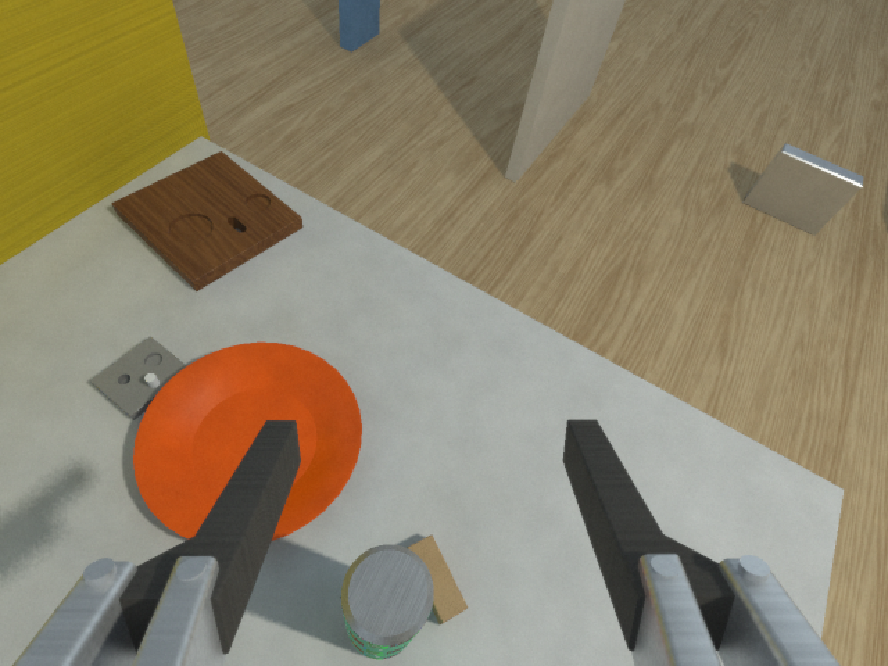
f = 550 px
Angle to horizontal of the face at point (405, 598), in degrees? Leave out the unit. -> 0
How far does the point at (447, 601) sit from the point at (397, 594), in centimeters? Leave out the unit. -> 12.5
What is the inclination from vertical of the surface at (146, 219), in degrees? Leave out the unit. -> 90
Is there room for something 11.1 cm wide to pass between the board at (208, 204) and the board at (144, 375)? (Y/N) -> N.
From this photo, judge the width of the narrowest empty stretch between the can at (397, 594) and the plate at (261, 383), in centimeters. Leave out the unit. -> 6.3
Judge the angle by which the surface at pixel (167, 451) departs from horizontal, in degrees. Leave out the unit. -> 27
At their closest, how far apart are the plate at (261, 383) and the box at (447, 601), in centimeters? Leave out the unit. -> 6.9
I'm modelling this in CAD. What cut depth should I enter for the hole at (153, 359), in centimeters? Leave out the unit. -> 0.4
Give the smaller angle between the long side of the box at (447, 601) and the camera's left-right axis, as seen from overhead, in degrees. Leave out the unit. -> 62
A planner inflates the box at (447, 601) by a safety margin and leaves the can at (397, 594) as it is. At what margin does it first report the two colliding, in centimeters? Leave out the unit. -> 1.2
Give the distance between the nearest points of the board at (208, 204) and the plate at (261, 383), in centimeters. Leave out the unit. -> 9.3
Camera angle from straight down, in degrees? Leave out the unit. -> 35
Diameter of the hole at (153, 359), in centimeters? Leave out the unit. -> 1.5
